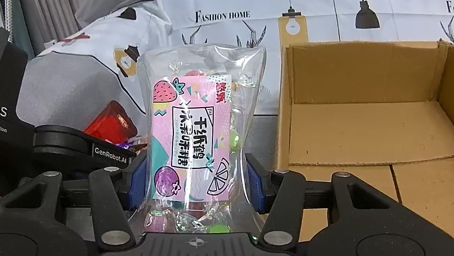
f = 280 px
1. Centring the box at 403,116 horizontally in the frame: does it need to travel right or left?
Left
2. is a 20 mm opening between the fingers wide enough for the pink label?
No
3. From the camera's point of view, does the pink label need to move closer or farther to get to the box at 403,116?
Farther
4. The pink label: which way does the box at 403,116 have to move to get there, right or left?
Left
